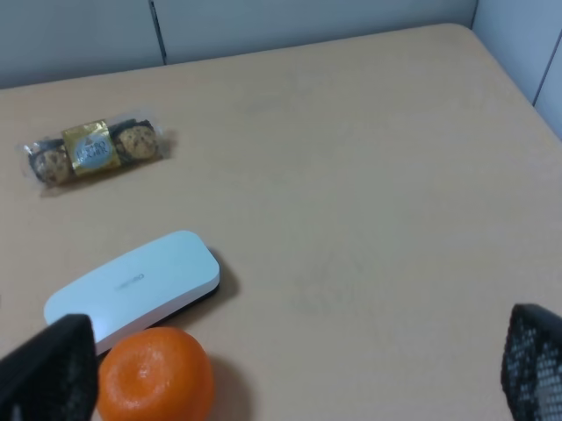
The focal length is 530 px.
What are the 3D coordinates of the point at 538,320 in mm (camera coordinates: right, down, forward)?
(48, 21, 102)

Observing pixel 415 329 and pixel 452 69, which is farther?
pixel 452 69

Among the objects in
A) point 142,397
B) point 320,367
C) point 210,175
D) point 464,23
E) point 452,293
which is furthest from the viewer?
point 464,23

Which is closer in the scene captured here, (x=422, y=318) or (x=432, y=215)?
(x=422, y=318)

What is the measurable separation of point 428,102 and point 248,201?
0.241 meters

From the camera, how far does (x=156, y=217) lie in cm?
49.7

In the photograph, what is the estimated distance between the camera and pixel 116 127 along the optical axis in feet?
1.724

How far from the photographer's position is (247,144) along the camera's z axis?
1.838 feet

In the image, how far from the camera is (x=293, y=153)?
1.798ft

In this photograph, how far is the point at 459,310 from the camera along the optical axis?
1.387 ft

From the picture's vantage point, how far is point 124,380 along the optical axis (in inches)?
13.17

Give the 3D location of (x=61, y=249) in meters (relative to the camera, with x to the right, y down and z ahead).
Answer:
(-0.196, 0.034, 0.477)

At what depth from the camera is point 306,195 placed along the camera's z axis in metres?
0.509

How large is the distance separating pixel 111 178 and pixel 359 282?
26.6 centimetres

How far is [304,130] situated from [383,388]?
28.8cm

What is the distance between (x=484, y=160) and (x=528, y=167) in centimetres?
4.1

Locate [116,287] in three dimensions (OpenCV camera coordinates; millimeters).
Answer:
(-127, 58, 410)

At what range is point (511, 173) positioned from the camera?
0.519 m

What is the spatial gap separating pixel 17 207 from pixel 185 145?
17.1cm

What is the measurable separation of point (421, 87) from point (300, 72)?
0.142 metres

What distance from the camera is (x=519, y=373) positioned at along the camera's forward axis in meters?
0.109

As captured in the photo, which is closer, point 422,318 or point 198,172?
point 422,318

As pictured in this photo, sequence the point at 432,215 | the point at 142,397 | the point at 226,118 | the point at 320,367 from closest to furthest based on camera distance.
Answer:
the point at 142,397 < the point at 320,367 < the point at 432,215 < the point at 226,118
